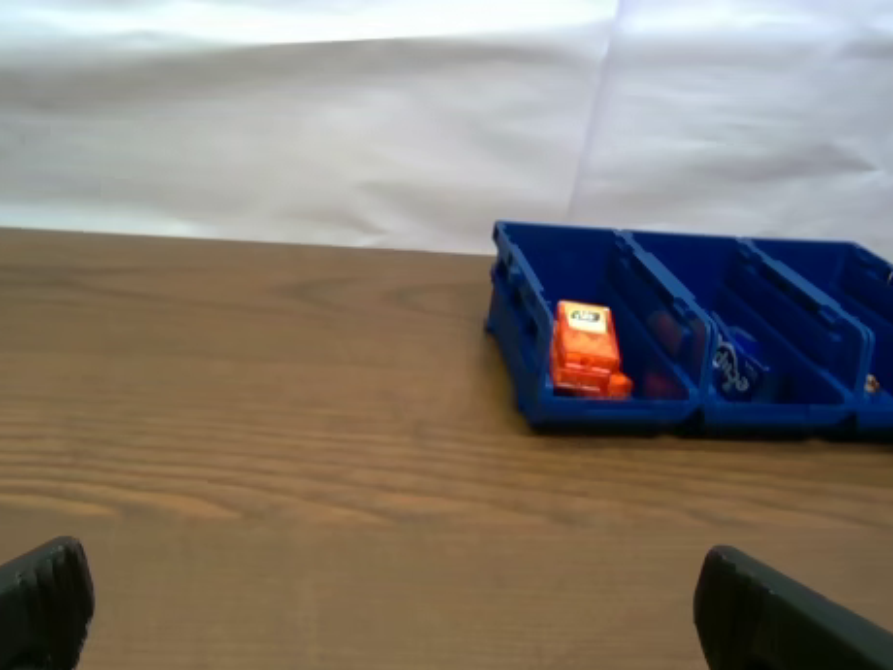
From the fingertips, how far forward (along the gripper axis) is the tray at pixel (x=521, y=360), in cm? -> The remaining forward travel before the fingers are even with the tray at pixel (x=521, y=360) is 29.3 cm.
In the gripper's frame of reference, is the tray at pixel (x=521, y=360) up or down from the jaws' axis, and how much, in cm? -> The TCP, moving up or down in the tool frame to center on the tray at pixel (x=521, y=360), needs to go 11.2 cm down.
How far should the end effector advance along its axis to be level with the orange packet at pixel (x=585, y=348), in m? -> For the fingertips to be even with the orange packet at pixel (x=585, y=348), the arm must advance 0.300 m.
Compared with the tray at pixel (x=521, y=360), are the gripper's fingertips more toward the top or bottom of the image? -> The gripper's fingertips are closer to the bottom edge than the tray at pixel (x=521, y=360).
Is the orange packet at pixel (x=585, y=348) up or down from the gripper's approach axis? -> In the gripper's frame, the vertical direction toward the orange packet at pixel (x=585, y=348) is down.
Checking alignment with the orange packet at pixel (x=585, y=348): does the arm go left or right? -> From the hand's current position, the orange packet at pixel (x=585, y=348) is to the right.
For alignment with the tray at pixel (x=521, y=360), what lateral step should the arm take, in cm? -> Measured sideways from the fingers, the position of the tray at pixel (x=521, y=360) is 7.1 cm to the right.
